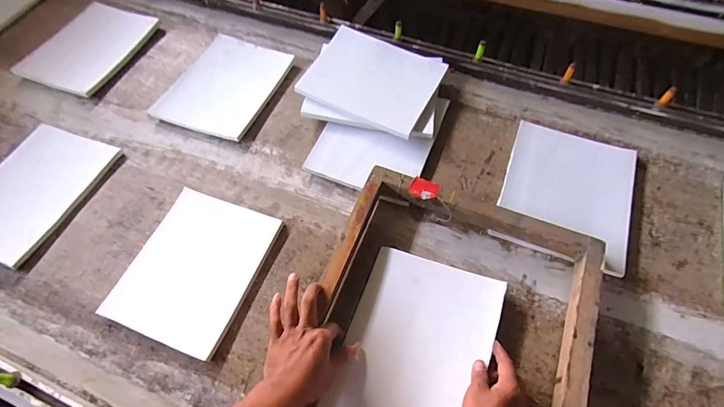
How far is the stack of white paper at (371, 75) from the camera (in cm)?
82.2
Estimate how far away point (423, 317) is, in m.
0.569
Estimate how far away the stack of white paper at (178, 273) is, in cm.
66.2
